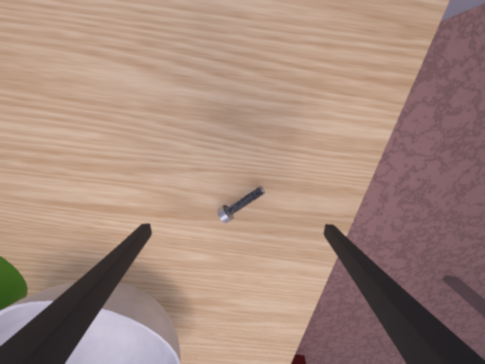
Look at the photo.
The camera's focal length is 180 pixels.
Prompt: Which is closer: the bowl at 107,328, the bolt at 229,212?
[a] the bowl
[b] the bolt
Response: [b] the bolt

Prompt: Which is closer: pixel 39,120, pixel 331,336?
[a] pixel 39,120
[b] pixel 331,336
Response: [a] pixel 39,120

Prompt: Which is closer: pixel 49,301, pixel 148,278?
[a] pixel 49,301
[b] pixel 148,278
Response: [a] pixel 49,301

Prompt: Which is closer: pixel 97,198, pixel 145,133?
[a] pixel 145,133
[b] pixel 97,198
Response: [a] pixel 145,133

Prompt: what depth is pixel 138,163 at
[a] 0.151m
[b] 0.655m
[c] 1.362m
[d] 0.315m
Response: [a] 0.151m

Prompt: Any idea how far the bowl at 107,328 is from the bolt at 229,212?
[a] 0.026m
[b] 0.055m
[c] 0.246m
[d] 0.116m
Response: [c] 0.246m

